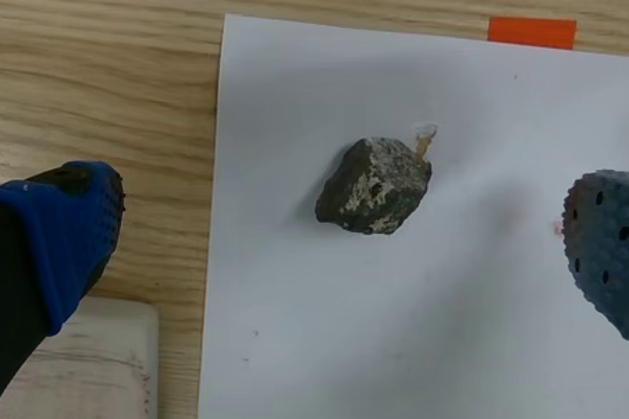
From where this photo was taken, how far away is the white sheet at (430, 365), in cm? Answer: 15.5
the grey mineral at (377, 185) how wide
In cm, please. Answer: 2.0
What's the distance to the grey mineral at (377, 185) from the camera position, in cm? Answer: 11.5
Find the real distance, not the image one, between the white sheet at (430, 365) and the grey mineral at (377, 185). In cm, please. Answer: 6.9
